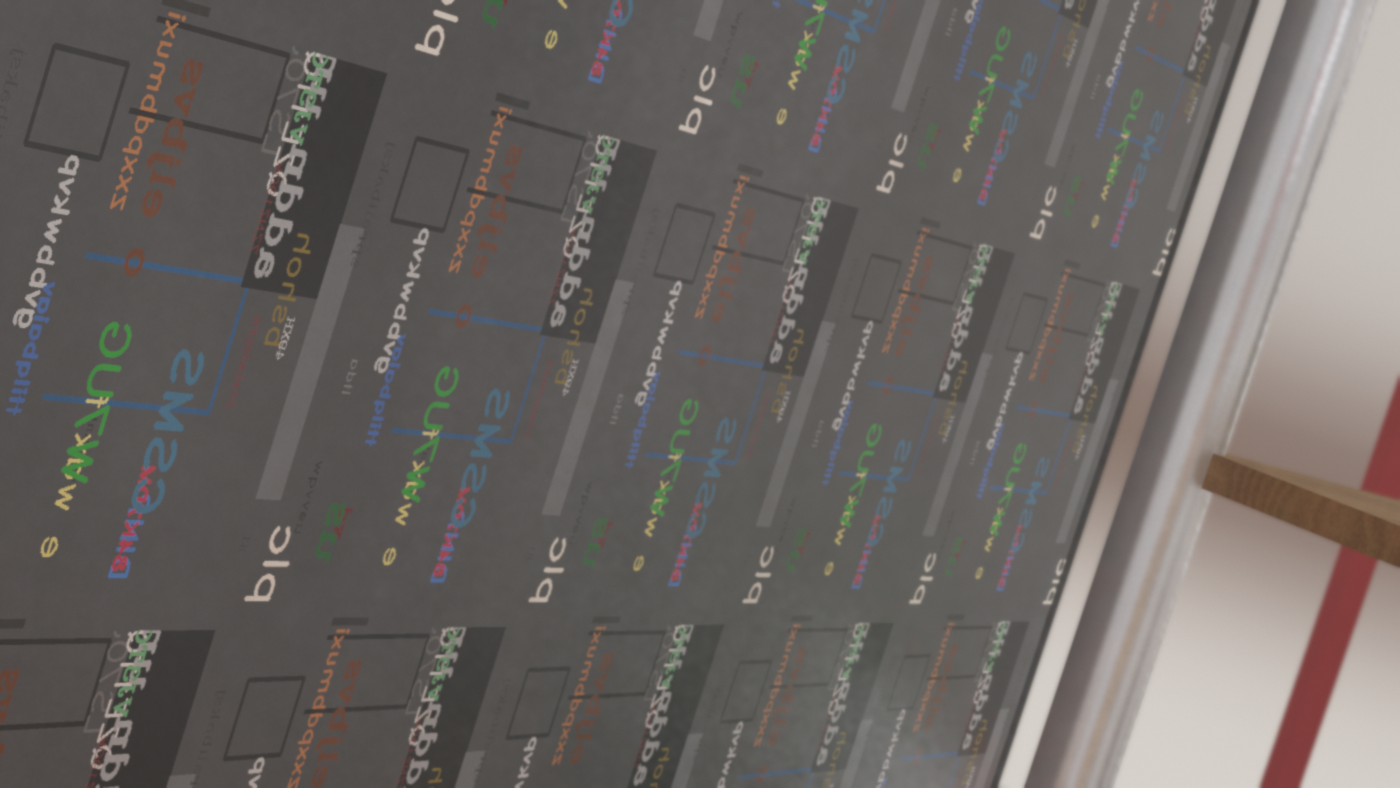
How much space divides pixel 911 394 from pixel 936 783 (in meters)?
0.161

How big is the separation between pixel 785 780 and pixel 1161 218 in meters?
0.226

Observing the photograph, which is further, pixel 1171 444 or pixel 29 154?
pixel 1171 444

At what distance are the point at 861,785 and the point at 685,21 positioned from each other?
29.8cm

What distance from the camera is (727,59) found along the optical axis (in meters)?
0.675

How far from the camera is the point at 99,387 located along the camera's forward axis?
522 millimetres

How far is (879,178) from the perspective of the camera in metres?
0.761

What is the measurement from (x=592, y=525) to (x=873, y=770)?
22.1cm

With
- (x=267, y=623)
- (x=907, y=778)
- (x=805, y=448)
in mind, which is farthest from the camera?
(x=907, y=778)

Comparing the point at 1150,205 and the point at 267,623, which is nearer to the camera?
the point at 267,623

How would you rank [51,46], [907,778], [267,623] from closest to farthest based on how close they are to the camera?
[51,46], [267,623], [907,778]

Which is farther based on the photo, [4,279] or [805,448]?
[805,448]

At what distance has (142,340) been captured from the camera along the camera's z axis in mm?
528

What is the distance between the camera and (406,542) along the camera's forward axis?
0.623 metres

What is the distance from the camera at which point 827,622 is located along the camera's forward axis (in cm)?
82.1

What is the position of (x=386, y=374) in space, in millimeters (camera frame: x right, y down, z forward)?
(-60, -4, 597)

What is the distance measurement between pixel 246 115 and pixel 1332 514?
263 millimetres

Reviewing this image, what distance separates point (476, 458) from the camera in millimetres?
637

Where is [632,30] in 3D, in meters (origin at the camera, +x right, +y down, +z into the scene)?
(-0.014, -0.074, 0.636)

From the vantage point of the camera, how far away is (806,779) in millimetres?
843

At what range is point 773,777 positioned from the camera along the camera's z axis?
82.3 cm

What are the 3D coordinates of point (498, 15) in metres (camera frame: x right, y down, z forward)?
(-0.038, -0.072, 0.591)

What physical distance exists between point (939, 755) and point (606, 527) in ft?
0.852
